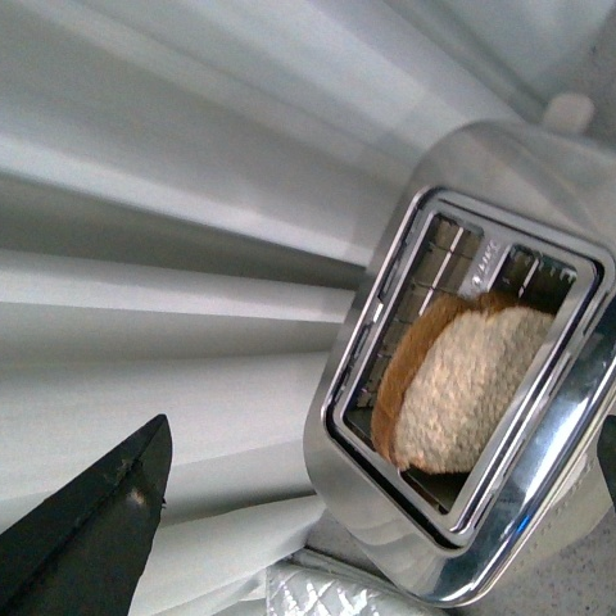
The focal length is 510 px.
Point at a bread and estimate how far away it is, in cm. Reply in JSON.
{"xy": [461, 362], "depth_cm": 24.4}
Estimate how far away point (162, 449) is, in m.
0.10
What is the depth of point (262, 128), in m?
0.34
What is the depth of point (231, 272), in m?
0.37
